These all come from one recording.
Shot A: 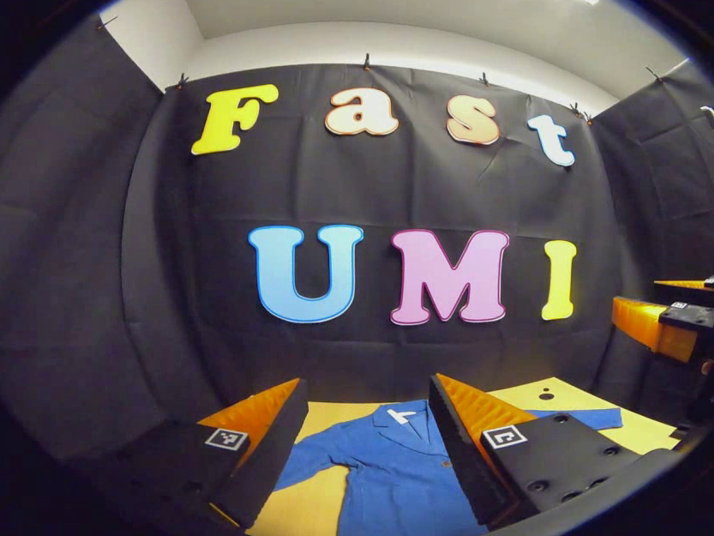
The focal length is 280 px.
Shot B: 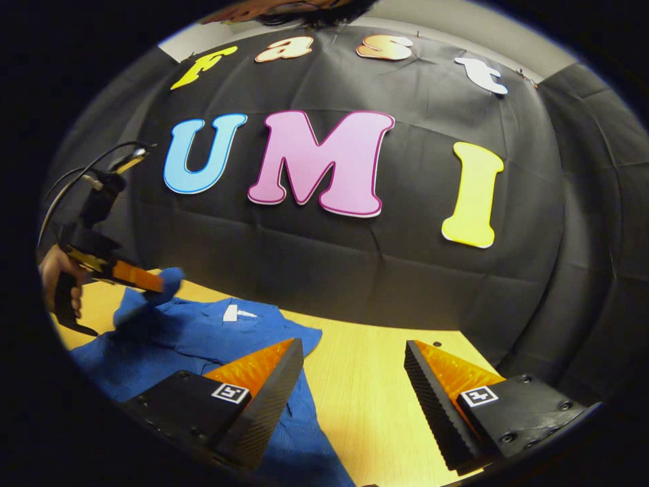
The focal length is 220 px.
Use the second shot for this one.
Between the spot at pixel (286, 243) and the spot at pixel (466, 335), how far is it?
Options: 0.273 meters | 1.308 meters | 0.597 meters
0.597 meters
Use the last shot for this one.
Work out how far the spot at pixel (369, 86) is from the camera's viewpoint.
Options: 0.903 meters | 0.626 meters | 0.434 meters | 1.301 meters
0.434 meters
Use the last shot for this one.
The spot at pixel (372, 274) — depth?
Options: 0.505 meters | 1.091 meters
0.505 meters
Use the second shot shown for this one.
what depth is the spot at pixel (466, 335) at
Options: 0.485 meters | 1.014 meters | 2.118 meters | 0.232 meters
0.485 meters
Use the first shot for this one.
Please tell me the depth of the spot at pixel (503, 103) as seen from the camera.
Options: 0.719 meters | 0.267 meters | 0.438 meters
0.719 meters
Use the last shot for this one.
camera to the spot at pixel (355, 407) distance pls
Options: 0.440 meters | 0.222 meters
0.222 meters
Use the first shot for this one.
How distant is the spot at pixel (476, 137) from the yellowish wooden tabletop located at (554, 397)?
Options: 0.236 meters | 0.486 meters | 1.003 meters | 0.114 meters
1.003 meters
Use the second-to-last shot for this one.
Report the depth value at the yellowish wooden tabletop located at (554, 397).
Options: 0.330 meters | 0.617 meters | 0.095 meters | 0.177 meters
0.617 meters
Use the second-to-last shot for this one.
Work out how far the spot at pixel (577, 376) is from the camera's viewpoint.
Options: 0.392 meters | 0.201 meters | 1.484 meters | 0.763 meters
0.763 meters
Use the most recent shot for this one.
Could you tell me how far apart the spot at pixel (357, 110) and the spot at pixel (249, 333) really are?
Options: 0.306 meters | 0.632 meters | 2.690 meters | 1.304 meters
0.632 meters
